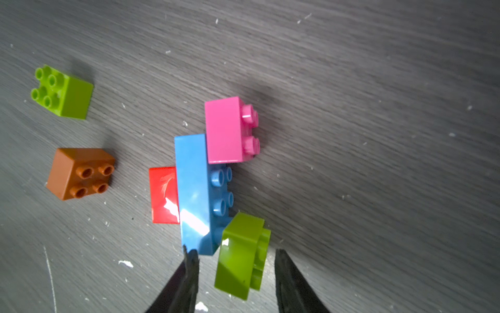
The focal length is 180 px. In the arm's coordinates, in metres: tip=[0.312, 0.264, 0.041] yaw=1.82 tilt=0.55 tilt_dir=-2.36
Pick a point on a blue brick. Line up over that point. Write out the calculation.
Blue brick: pixel (205, 199)
Where the gripper would land: (244, 257)
Gap right in the image ≈ -0.018 m
Gap up in the image ≈ 0.030 m
Image right, in the arm's axes = (cos(yaw), sin(yaw)) = (cos(1.82), sin(1.82)) = (-0.247, 0.969)
Image up, in the arm's axes = (-sin(yaw), cos(yaw)) = (-0.969, -0.247)
Move = gap right * image right + gap up * image up = -0.018 * (-0.247, 0.969) + 0.030 * (-0.969, -0.247) = (-0.025, -0.025) m
New position = tip + move = (0.312, 0.264) + (-0.025, -0.025) = (0.287, 0.239) m
Distance to move = sqrt((-0.025)^2 + (-0.025)^2) = 0.035 m
Lined up to begin with (within 0.02 m)? 0.035 >= 0.02, so no
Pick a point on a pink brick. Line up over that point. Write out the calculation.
Pink brick: pixel (231, 118)
Where the gripper would land: (244, 257)
Gap right in the image ≈ -0.005 m
Gap up in the image ≈ 0.069 m
Image right, in the arm's axes = (cos(yaw), sin(yaw)) = (cos(1.82), sin(1.82)) = (-0.247, 0.969)
Image up, in the arm's axes = (-sin(yaw), cos(yaw)) = (-0.969, -0.247)
Move = gap right * image right + gap up * image up = -0.005 * (-0.247, 0.969) + 0.069 * (-0.969, -0.247) = (-0.066, -0.022) m
New position = tip + move = (0.312, 0.264) + (-0.066, -0.022) = (0.246, 0.242) m
Distance to move = sqrt((-0.066)^2 + (-0.022)^2) = 0.070 m
Lined up to begin with (within 0.02 m)? 0.070 >= 0.02, so no
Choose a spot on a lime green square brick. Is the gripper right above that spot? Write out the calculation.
Lime green square brick: pixel (63, 94)
Where the gripper would land: (244, 257)
Gap right in the image ≈ -0.152 m
Gap up in the image ≈ 0.096 m
Image right, in the arm's axes = (cos(yaw), sin(yaw)) = (cos(1.82), sin(1.82)) = (-0.247, 0.969)
Image up, in the arm's axes = (-sin(yaw), cos(yaw)) = (-0.969, -0.247)
Move = gap right * image right + gap up * image up = -0.152 * (-0.247, 0.969) + 0.096 * (-0.969, -0.247) = (-0.055, -0.171) m
New position = tip + move = (0.312, 0.264) + (-0.055, -0.171) = (0.257, 0.093) m
Distance to move = sqrt((-0.055)^2 + (-0.171)^2) = 0.180 m
Lined up (within 0.02 m)? 0.180 >= 0.02, so no
